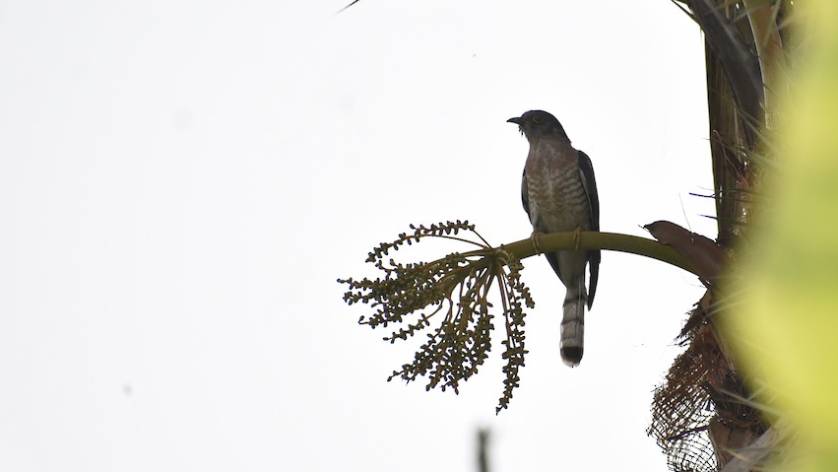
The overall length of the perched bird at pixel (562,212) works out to 32.0 centimetres.
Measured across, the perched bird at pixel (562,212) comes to 8.6 centimetres.
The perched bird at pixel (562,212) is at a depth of 205.5 centimetres.
